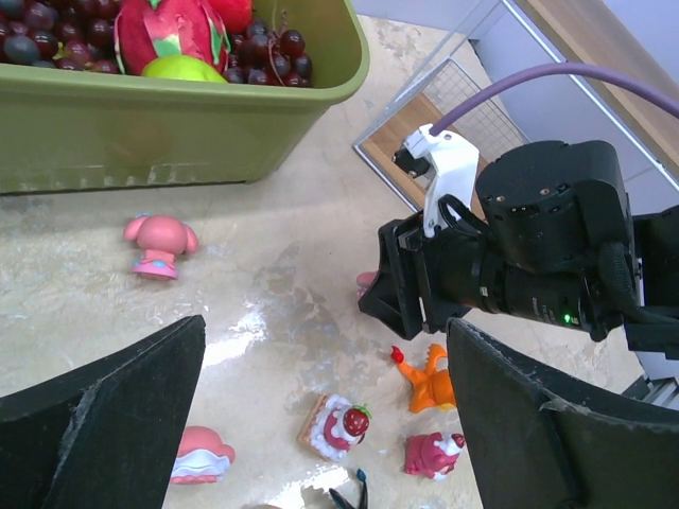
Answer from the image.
Input: what sideways move puts the gripper in line with the orange creature? Say it as you would aloud.
Output: right by four inches
Input: hmm, the pink bear toy at (163, 238)... left of my hand or right?
Output: left
Input: Straight-line distance, gripper fingertips to the cake toy at (335, 426)? Say it as you would aloud.
Output: nine inches
Input: 8 inches forward along the gripper axis — would that still leave it short of the orange creature? Answer yes or no.
Output: no
Input: How much farther forward along the gripper's pointing direction is the pink bear toy at (163, 238) than the fingertips? Say it as you would aloud.
Output: six inches
